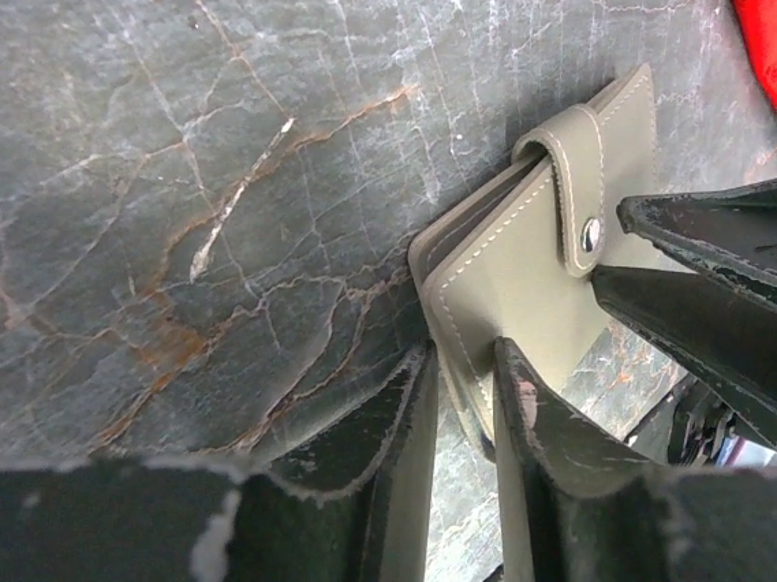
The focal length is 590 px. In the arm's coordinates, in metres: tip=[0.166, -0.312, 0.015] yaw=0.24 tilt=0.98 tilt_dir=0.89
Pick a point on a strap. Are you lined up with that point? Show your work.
Strap: pixel (567, 134)
Where the gripper would land, going straight down: (462, 352)
Offset right in the image ≈ 0.029 m
Offset up in the image ≈ 0.052 m
Image right, in the arm's axes = (cos(yaw), sin(yaw)) = (cos(0.24), sin(0.24)) = (0.971, 0.238)
Image up, in the arm's axes = (-sin(yaw), cos(yaw)) = (-0.238, 0.971)
Move = offset right * image right + offset up * image up = 0.029 * (0.971, 0.238) + 0.052 * (-0.238, 0.971) = (0.016, 0.057) m
Target = tip + move = (0.166, -0.312) + (0.016, 0.057) = (0.182, -0.255) m
Length of the move = sqrt(0.016^2 + 0.057^2) = 0.059 m
Lined up (within 0.02 m)? 0.059 >= 0.02, so no
